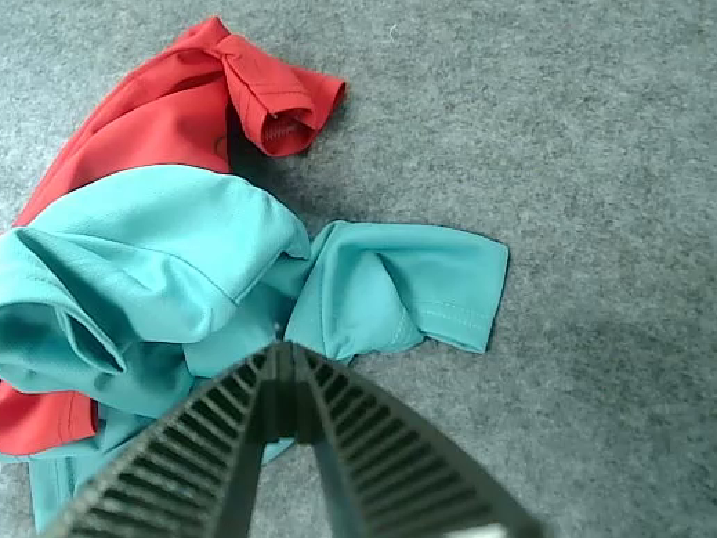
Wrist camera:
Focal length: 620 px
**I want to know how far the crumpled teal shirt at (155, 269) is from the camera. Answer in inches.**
Roughly 9.8 inches

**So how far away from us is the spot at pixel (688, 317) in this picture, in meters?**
Roughly 0.289 meters

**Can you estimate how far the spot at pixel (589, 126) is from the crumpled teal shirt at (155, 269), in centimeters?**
Roughly 23.0 centimeters

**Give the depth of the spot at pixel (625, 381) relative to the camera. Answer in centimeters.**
Roughly 28.4 centimeters

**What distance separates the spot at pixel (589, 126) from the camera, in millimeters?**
Roughly 330 millimeters

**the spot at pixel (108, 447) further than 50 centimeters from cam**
No

